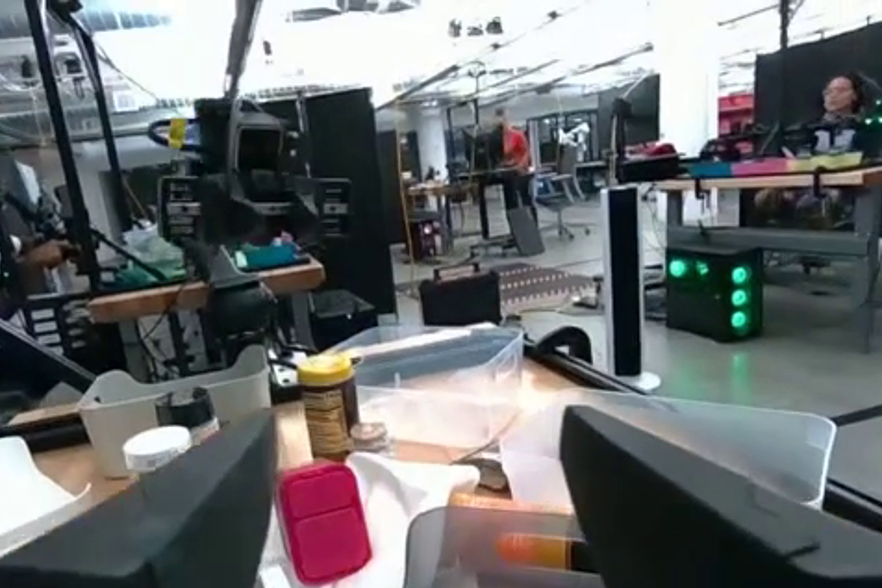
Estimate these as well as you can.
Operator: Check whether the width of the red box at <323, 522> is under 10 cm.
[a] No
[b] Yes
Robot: [b] Yes
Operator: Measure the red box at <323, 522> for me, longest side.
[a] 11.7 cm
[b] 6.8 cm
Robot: [b] 6.8 cm
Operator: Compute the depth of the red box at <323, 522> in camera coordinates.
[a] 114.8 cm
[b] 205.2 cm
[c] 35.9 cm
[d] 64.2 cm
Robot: [c] 35.9 cm
